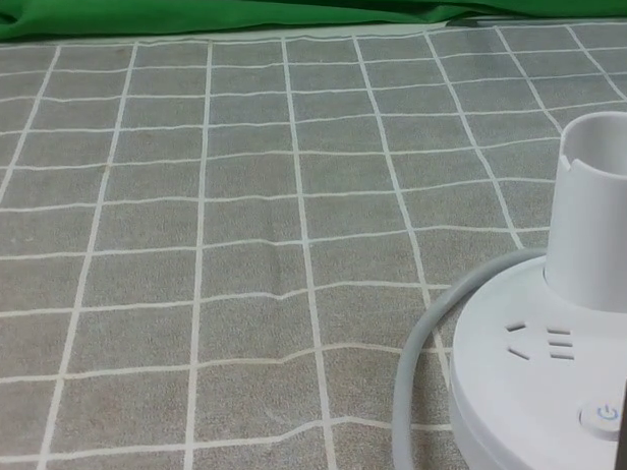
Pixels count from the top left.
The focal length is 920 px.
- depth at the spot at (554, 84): 53.8 centimeters
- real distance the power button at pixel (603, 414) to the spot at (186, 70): 36.7 centimeters
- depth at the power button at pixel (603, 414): 29.0 centimeters
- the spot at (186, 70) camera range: 57.3 centimeters
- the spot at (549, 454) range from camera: 28.3 centimeters
